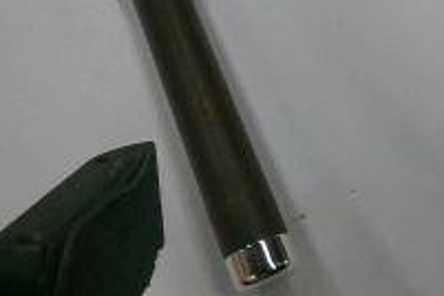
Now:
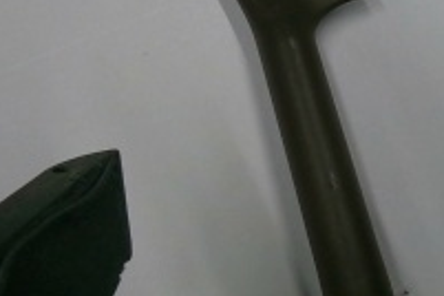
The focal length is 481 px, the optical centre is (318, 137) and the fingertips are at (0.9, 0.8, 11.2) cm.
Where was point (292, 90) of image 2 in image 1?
[166, 35]
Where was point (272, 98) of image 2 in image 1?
[151, 48]
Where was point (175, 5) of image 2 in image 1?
out of view
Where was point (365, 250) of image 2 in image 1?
[245, 169]
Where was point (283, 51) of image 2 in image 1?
[155, 0]
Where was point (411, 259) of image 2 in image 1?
[304, 185]
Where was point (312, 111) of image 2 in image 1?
[186, 51]
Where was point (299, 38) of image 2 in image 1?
out of view
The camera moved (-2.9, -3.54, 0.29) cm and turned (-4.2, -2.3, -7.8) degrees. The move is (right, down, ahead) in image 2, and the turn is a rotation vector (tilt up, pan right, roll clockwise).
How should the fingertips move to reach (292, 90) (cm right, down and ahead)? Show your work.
Same point in image 1: (166, 35)
Lens distortion: small
With the camera's turn undone = (166, 35) rotated by (4.2, 2.3, 7.8) degrees = (202, -20)
Disparity in y = -20 − 90 = -110 px
Pixels from centre = -20 − 137 = -157 px
Depth = (focal length × move down − pixels from centre × move ahead) / disparity = (481 × (-3.54) − (-157) × 0.29) / (-110) = (-1702.74 − (-45.53)) / (-110) = -1657.21 / (-110) = 15.1 cm
Right of the camera = (x − centre x) × depth / focal length = (292 − 318) × 15.1 / 481 = -0.8 cm
Down from the camera = (y − centre y) × depth / focal length = (90 − 137) × 15.1 / 481 = -1.5 cm
Offset = (right, down, depth) − fingertips = (-0.8, -1.5, 15.1) − (0.9, 0.8, 11.2) = (-1.7, -2.3, 3.9) cm
Would the fingertips close on that exact spot? no
